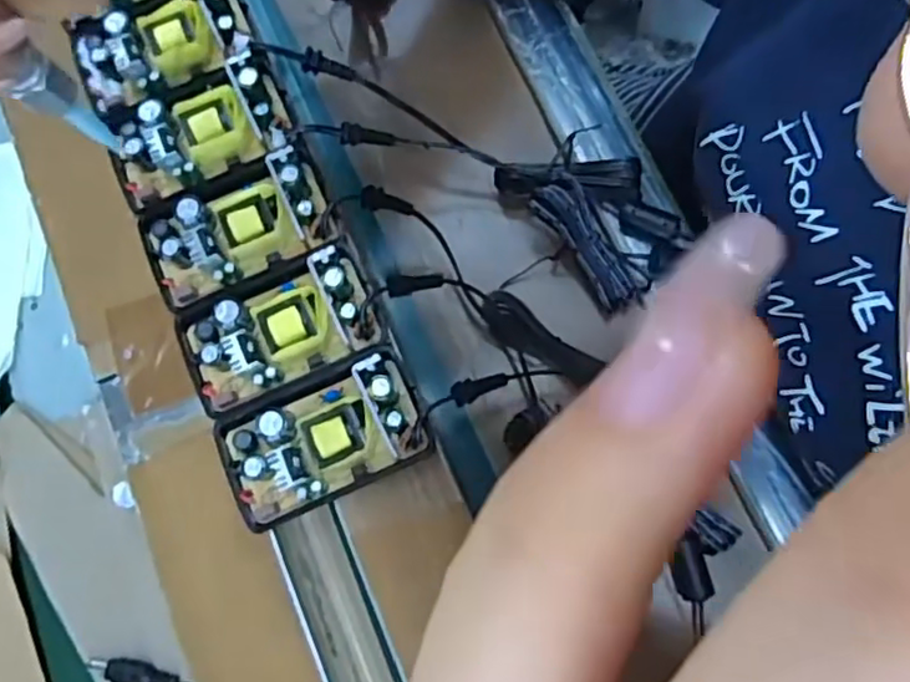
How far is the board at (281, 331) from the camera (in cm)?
32.1
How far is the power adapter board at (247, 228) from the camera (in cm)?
33.2
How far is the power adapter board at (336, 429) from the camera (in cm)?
30.9
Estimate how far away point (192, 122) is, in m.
0.329
